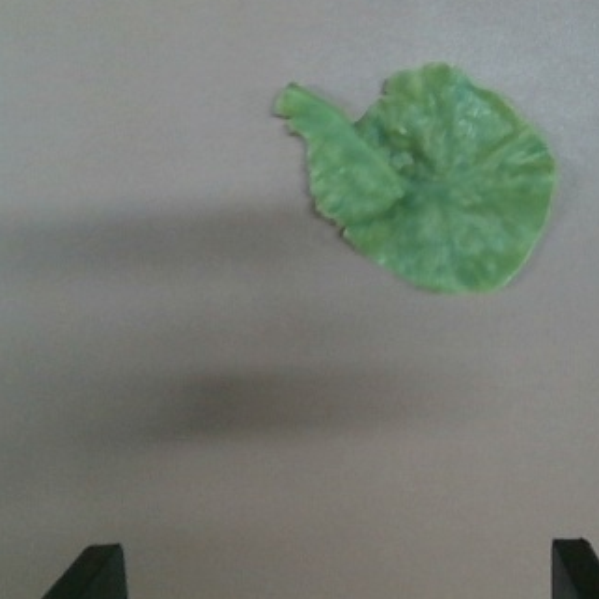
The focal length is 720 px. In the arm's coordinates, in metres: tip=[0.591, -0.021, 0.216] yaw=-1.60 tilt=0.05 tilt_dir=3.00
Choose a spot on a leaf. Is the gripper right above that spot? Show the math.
Leaf: at (435, 183)
Going straight down, the gripper lands at: (365, 334)
Error right in the picture ~ 0.036 m
Error up in the picture ~ 0.078 m
Picture right, in the arm's axes = (cos(yaw), sin(yaw)) = (cos(-1.60), sin(-1.60)) = (-0.029, -1.000)
Picture up, in the arm's axes = (-sin(yaw), cos(yaw)) = (1.000, -0.029)
Move = error right * picture right + error up * picture up = 0.036 * (-0.029, -1.000) + 0.078 * (1.000, -0.029) = (0.077, -0.038) m
Goal = tip + move = (0.591, -0.021) + (0.077, -0.038) = (0.668, -0.059) m
Distance to move = sqrt(0.077**2 + (-0.038)**2) = 0.086 m
Lined up (within 0.02 m)? 0.086 >= 0.02, so no
